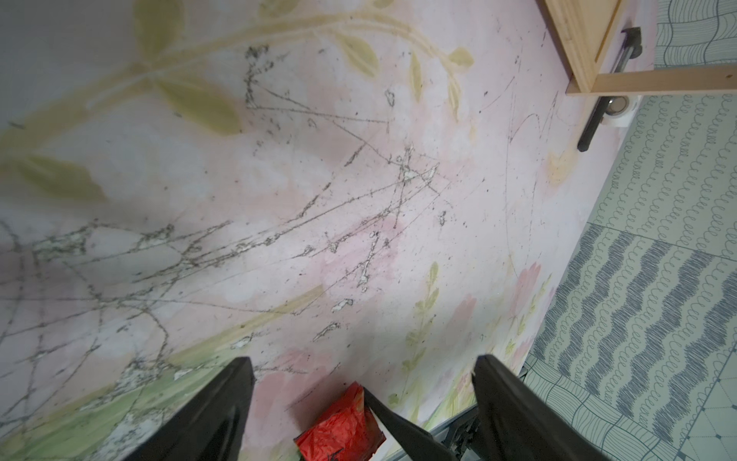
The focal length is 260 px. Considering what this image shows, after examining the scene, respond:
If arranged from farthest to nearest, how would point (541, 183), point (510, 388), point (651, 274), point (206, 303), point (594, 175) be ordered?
point (651, 274) > point (594, 175) > point (541, 183) > point (206, 303) > point (510, 388)

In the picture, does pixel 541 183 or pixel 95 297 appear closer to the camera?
pixel 95 297

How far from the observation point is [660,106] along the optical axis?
23.75 inches

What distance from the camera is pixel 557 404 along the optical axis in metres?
0.64

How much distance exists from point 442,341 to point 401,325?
96 mm

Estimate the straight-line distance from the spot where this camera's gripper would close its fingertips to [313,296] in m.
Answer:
0.07

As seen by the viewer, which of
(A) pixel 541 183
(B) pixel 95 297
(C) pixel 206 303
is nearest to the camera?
(B) pixel 95 297

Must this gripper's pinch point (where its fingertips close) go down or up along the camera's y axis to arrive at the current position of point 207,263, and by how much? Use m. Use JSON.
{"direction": "up", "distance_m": 0.034}

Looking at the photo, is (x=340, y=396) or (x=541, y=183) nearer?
(x=340, y=396)

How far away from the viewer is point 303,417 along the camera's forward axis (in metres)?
0.19

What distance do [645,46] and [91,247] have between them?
0.76 m

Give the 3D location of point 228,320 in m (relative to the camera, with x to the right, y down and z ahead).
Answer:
(-0.069, 0.046, 0.132)

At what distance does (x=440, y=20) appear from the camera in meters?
0.16

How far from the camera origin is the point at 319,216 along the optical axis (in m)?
0.15

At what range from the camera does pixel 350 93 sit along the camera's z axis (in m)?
0.14

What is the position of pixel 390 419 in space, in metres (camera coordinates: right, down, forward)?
(0.020, 0.137, 0.194)

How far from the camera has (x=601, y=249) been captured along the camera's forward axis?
0.63 meters

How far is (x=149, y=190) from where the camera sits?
0.10 m

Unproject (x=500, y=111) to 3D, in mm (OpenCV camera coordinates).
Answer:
(122, -94, 230)

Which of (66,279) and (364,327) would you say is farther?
(364,327)

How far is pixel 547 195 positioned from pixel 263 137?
15.93 inches

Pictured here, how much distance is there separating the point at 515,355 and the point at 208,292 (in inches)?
24.93

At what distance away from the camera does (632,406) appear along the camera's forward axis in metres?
0.55

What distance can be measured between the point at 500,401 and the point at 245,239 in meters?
0.12

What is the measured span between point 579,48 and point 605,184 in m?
0.58

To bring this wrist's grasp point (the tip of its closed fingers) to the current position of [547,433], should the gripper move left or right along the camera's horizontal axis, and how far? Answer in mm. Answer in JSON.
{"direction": "right", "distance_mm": 44}

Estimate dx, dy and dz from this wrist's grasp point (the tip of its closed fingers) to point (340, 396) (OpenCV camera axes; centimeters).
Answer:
(-1.9, 7.9, 11.2)
